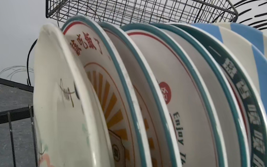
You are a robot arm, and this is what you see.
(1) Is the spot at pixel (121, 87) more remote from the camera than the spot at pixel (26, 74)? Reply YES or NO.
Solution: NO
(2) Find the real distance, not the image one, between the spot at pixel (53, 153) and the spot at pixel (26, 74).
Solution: 51.6 cm
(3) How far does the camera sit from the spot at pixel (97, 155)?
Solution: 8.8 cm
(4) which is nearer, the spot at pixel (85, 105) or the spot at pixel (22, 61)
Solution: The spot at pixel (85, 105)
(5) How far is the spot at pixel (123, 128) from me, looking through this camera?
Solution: 10.6 cm
